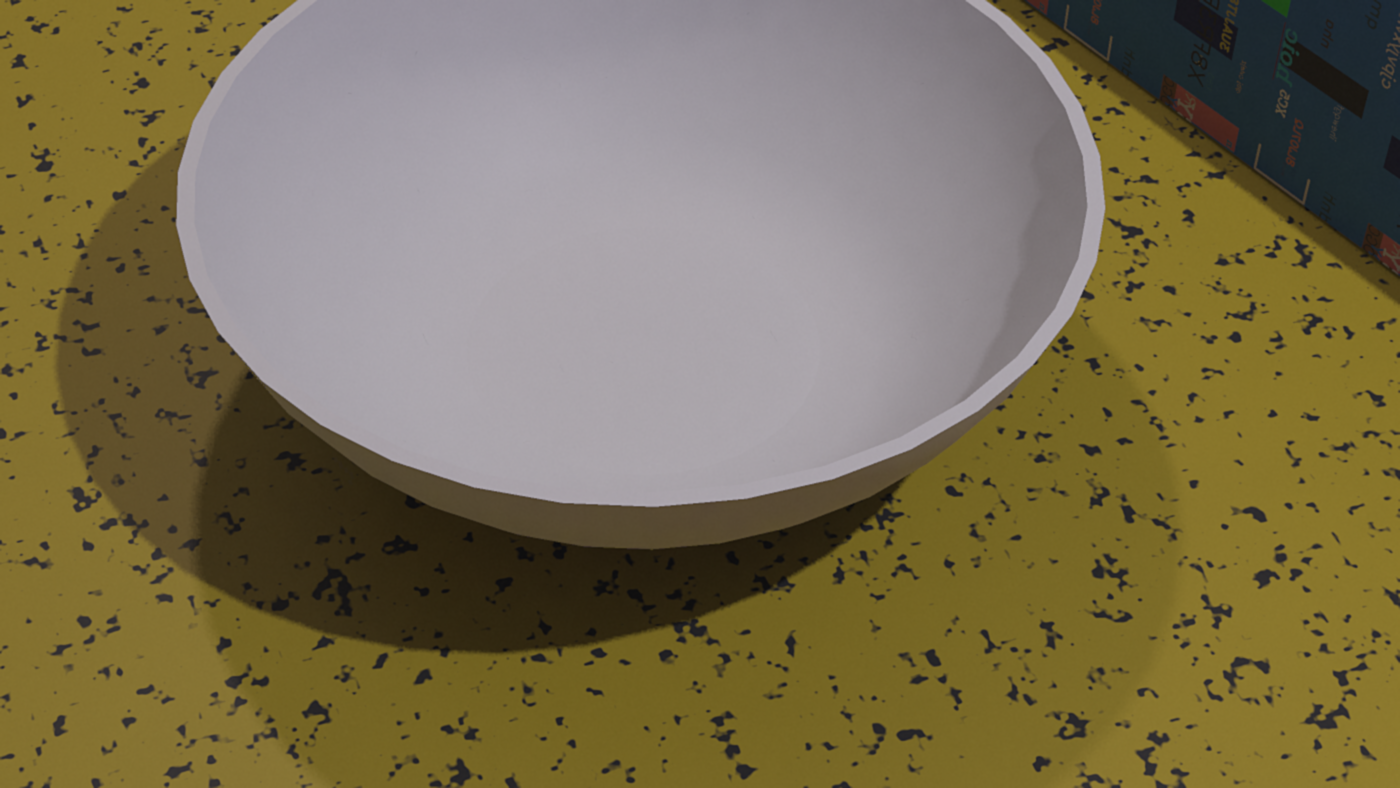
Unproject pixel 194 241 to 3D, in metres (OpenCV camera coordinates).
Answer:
(-0.086, -0.026, 0.420)

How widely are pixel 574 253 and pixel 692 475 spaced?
63 mm

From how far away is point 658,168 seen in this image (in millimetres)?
498

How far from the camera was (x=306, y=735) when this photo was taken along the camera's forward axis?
408 millimetres

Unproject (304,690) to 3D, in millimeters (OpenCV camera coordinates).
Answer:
(-66, 50, 414)

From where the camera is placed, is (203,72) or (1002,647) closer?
(1002,647)

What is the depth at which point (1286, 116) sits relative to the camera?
49.5cm

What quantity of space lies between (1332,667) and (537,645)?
13.5 cm

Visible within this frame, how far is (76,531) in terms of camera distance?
439mm

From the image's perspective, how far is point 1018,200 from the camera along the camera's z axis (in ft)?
1.497

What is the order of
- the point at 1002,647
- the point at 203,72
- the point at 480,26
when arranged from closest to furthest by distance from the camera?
the point at 1002,647 → the point at 480,26 → the point at 203,72

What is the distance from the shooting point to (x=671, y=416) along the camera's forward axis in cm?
45.4

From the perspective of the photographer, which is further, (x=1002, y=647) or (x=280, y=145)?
(x=280, y=145)

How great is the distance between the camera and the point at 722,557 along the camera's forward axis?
43.6cm

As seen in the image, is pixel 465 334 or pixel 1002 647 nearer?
pixel 1002 647

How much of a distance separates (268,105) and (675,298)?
85mm

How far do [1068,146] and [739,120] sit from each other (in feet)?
0.260

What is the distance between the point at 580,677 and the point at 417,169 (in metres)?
0.119

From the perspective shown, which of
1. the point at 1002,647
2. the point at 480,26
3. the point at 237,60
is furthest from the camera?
the point at 480,26

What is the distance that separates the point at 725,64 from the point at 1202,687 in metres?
0.162

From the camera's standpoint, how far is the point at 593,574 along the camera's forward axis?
1.420 ft

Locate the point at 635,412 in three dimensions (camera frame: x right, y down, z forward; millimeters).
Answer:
(-12, 3, 455)

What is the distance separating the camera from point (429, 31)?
48.6 cm
